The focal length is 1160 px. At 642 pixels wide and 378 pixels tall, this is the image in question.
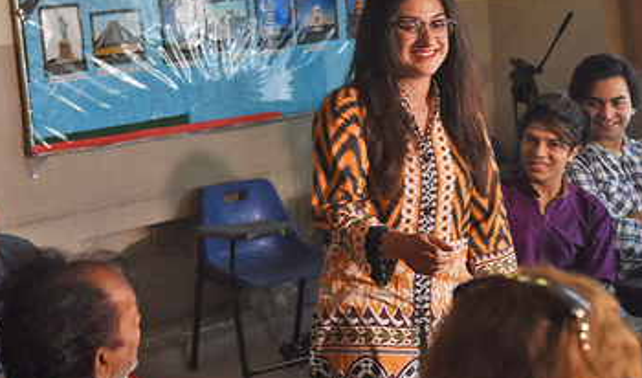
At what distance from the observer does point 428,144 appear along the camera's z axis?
2.51 metres

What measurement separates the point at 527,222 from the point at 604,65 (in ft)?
2.83

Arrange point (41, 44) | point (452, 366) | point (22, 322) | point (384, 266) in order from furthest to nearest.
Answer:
point (41, 44) > point (384, 266) > point (22, 322) > point (452, 366)

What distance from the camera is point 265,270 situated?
466cm

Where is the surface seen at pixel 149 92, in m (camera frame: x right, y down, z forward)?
(-0.68, -0.38, 4.66)

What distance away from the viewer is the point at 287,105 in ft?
16.8

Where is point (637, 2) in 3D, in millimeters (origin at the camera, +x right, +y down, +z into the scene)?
(1458, -858, 5338)

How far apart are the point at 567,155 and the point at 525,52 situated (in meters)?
2.45

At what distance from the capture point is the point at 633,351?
112 cm

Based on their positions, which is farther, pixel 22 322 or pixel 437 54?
pixel 437 54

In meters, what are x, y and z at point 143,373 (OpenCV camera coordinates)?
(-0.72, 0.75, 4.74)

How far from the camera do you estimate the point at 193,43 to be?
4.77 metres

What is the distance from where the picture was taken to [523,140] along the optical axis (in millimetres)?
3363

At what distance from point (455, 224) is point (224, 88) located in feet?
8.16

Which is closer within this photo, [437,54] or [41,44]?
[437,54]

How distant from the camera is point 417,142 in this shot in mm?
2496

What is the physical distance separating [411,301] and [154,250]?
260 cm

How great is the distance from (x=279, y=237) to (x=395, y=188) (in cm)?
257

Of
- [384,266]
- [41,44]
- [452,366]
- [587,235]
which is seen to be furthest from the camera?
[41,44]

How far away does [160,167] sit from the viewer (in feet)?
15.6

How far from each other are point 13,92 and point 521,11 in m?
2.55

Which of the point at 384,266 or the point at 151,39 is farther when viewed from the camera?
the point at 151,39

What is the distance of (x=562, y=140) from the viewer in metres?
3.29
